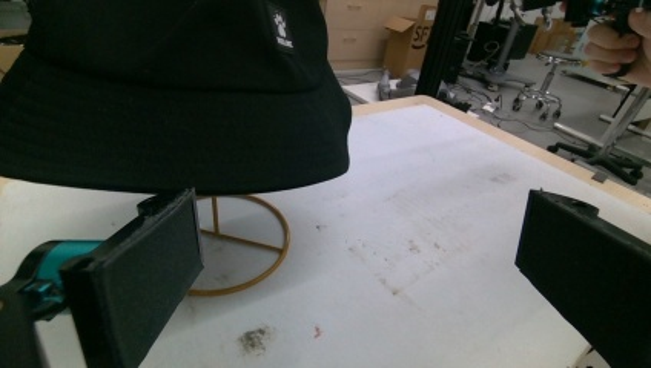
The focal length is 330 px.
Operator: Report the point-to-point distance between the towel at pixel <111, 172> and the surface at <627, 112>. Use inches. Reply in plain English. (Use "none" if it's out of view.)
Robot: none
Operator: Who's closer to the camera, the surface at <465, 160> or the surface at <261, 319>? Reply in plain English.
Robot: Checking the surface at <465, 160> against the surface at <261, 319>, the one with less depth is the surface at <261, 319>.
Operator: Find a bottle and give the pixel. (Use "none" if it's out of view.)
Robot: none
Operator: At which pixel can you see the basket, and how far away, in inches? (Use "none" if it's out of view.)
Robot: none
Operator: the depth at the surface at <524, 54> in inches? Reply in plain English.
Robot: The surface at <524, 54> lies at roughly 140.4 inches from the camera.
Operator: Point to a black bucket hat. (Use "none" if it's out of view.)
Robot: <175, 100>
